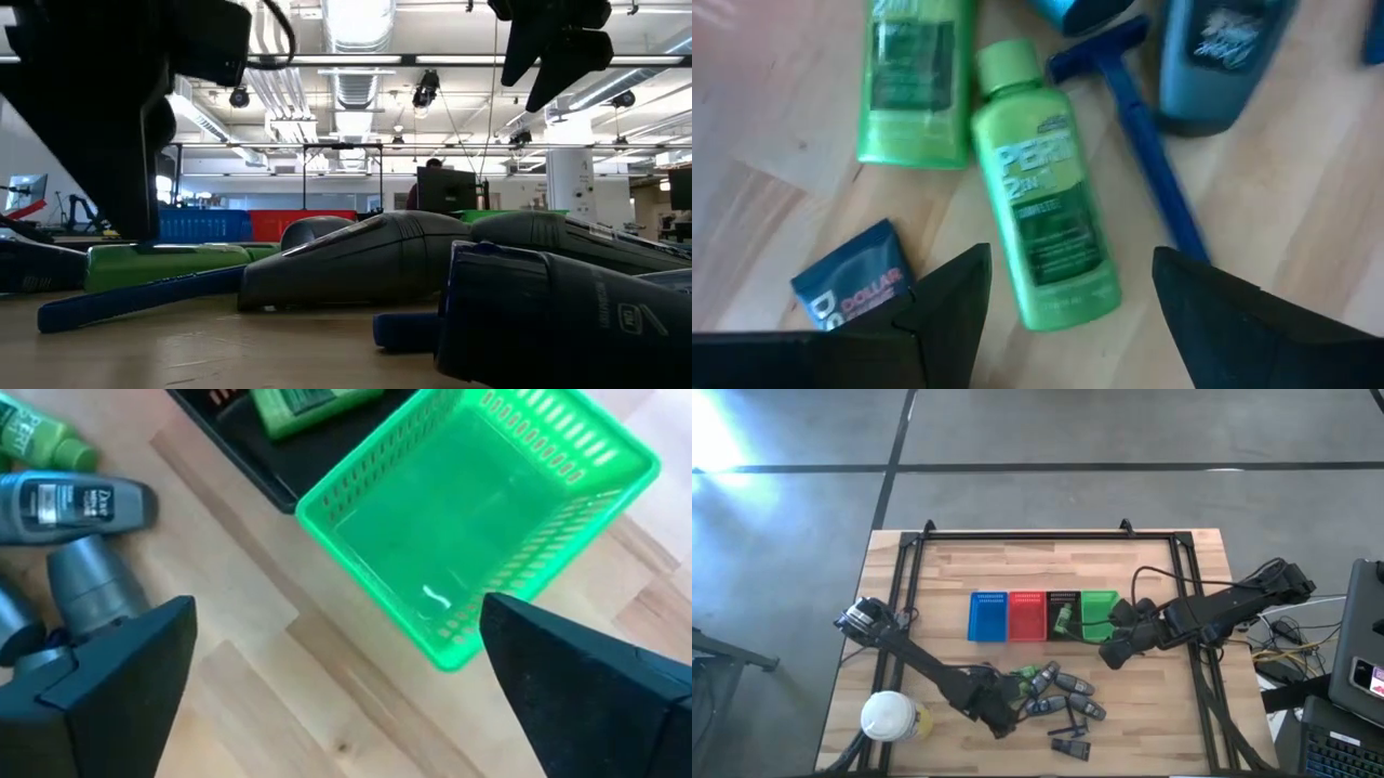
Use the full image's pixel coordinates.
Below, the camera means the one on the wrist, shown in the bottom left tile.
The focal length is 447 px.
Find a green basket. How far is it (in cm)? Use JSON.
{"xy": [583, 458], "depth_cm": 24.8}
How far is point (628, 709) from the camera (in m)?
0.066
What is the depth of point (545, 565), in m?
0.220
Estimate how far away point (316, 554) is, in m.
0.280
